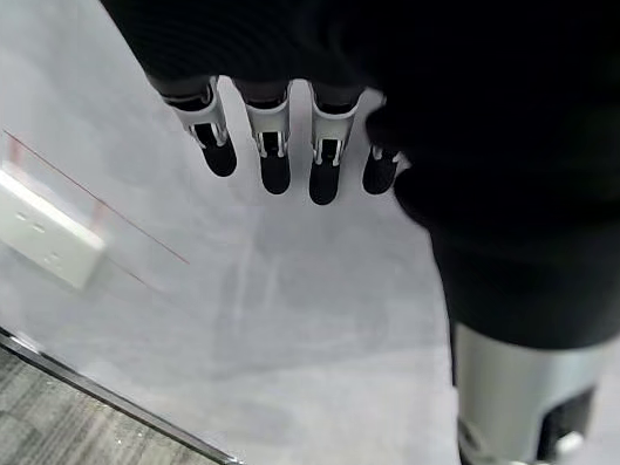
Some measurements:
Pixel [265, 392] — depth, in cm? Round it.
42
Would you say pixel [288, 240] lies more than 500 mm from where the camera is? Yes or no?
No.
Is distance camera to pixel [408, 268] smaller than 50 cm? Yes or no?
Yes.
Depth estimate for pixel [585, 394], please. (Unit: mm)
80
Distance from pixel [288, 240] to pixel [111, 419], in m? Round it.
0.48
